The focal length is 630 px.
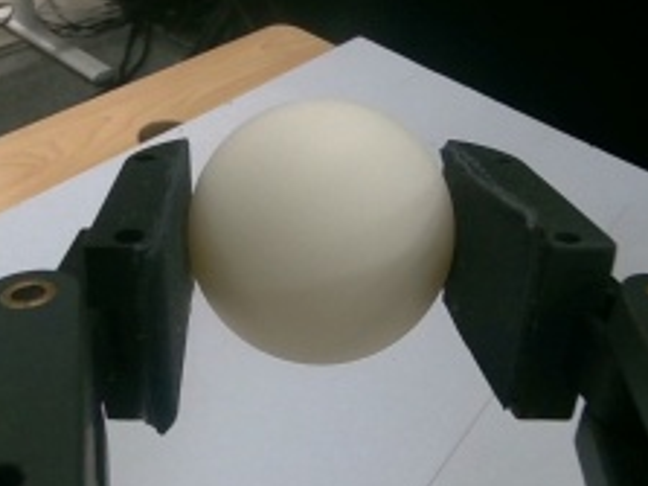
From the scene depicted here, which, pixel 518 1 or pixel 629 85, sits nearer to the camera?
pixel 629 85

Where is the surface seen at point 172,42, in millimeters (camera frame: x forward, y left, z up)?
(2053, 501, 662)

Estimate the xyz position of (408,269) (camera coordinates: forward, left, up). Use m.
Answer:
(0.100, -0.013, -0.004)

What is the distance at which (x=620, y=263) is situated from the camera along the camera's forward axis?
1.499 feet

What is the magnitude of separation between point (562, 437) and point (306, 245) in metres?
0.293

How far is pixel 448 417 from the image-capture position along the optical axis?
0.338 metres

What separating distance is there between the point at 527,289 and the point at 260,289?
39 millimetres

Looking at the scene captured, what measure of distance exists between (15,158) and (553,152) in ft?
1.449

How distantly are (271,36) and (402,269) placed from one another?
0.636 m

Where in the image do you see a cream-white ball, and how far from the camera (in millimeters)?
[321,231], 96 millimeters

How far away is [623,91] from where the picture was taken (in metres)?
1.137

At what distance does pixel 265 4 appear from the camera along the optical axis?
1.656 meters

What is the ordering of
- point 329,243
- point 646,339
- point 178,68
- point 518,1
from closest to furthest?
point 646,339 < point 329,243 < point 178,68 < point 518,1

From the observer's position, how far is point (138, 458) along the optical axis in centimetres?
28.9

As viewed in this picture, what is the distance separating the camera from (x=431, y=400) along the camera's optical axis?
343mm

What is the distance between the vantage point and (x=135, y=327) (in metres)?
0.081

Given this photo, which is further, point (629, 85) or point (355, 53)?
point (629, 85)

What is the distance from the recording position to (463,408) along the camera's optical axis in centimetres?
34.2
